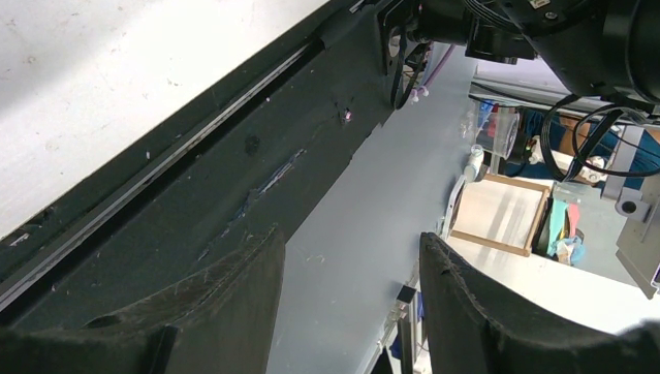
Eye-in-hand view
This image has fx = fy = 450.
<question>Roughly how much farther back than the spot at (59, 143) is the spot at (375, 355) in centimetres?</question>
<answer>54.0 centimeters</answer>
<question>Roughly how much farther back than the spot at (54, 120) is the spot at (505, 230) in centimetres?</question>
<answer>256.4 centimeters</answer>
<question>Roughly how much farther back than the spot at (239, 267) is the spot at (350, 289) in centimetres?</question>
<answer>46.7 centimeters</answer>
